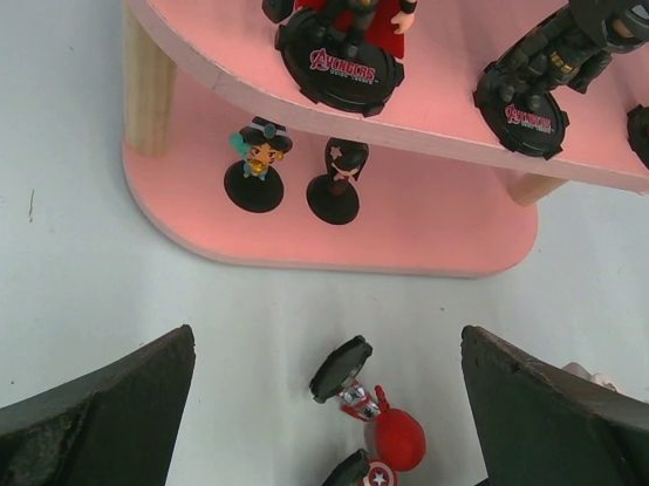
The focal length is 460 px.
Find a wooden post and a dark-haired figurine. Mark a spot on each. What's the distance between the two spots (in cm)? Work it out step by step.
Wooden post: pixel (148, 67), depth ~ 25.4 cm
Dark-haired figurine: pixel (262, 143), depth ~ 31.5 cm
Gap across the image ~ 6.1 cm
Depth gap = 31.5 - 25.4 = 6.1 cm
Straight-line distance = sqrt(gap across the image**2 + depth gap**2) = sqrt(6.1**2 + 6.1**2) = 8.6 cm
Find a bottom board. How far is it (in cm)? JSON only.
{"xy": [437, 216], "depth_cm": 42.0}
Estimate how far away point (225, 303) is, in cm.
34.5
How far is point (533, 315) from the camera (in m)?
0.464
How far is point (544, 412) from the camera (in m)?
0.091
